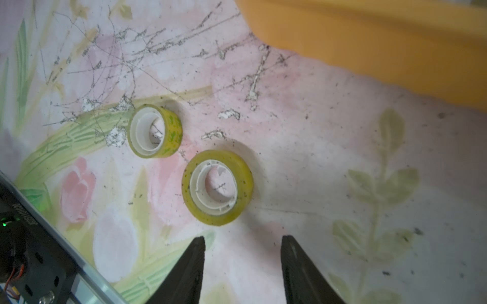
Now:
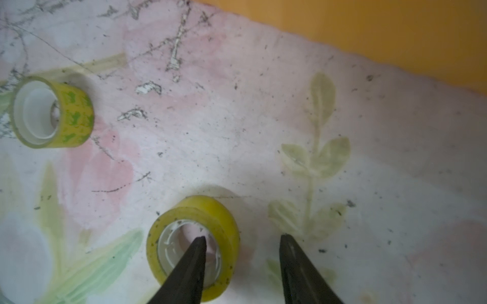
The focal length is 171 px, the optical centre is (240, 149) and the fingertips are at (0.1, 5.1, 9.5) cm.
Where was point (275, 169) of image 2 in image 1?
[340, 191]
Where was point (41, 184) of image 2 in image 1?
[135, 184]
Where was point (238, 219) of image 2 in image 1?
[303, 233]
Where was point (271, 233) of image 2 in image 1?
[334, 249]
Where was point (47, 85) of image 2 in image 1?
[158, 111]
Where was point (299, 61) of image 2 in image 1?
[368, 98]
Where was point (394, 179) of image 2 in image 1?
[467, 212]
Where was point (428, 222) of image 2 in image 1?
out of view
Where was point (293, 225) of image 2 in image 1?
[356, 244]
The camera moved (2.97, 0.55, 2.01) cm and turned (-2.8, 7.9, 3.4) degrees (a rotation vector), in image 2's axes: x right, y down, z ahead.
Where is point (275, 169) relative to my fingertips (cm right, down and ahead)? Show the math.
In image 1: (340, 191)
Lens distortion: small
Corrected for the turn = (340, 191) rotated by (2.8, -7.9, -3.4) degrees = (312, 175)
Parallax in x = 312 - 275 = 37 px
Pixels from centre = 312 - 240 = 72 px
Depth = (focal length * move right - pixels from centre * move ahead) / parallax = (171 * 2.97 - 72 * 2.01) / 37 = (507.87 - 144.72) / 37 = 363.15 / 37 = 9.8 cm
Right of the camera = (x - centre x) * depth / focal length = (275 - 240) * 9.8 / 171 = 2.0 cm
Down from the camera = (y - centre y) * depth / focal length = (169 - 149) * 9.8 / 171 = 1.1 cm
Offset = (right, down, depth) - fingertips = (2.0, 1.1, 9.8) - (0.1, 5.1, 9.5) = (1.9, -4.0, 0.3) cm
Between the fingers? no
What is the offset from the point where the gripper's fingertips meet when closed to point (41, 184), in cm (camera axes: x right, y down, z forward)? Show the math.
In image 1: (135, 184)
Lens distortion: small
Corrected for the turn = (135, 184) rotated by (2.8, -7.9, -3.4) degrees = (103, 186)
Parallax in x = 103 - 41 = 62 px
Pixels from centre = 103 - 240 = -137 px
Depth = (focal length * move right - pixels from centre * move ahead) / parallax = (171 * 2.97 - (-137) * 2.01) / 62 = (507.87 - (-275.37)) / 62 = 783.24 / 62 = 12.6 cm
Right of the camera: about -14.7 cm
Down from the camera: about 2.4 cm
Offset = (right, down, depth) - fingertips = (-14.7, 2.4, 12.6) - (0.1, 5.1, 9.5) = (-14.8, -2.7, 3.1) cm
Between the fingers? no
